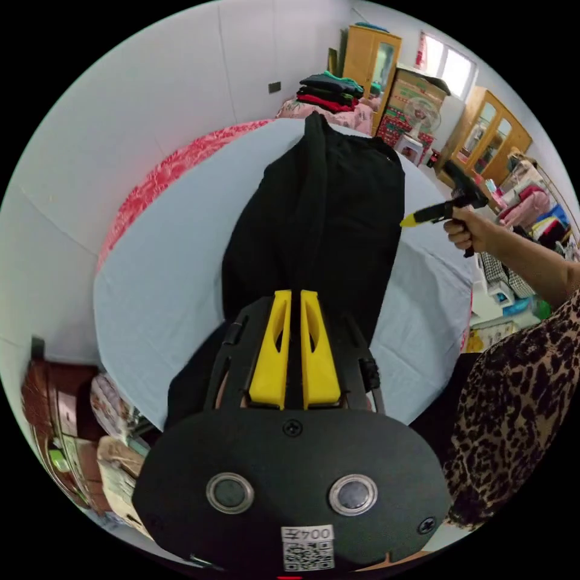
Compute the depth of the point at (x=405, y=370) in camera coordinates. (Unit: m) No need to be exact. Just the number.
0.29
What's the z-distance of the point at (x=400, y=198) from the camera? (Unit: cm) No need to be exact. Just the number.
40
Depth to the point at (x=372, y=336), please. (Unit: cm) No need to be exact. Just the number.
31
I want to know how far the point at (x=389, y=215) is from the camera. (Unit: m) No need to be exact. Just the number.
0.38
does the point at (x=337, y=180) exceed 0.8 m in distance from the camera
Nope
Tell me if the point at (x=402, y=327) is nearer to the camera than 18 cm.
Nope
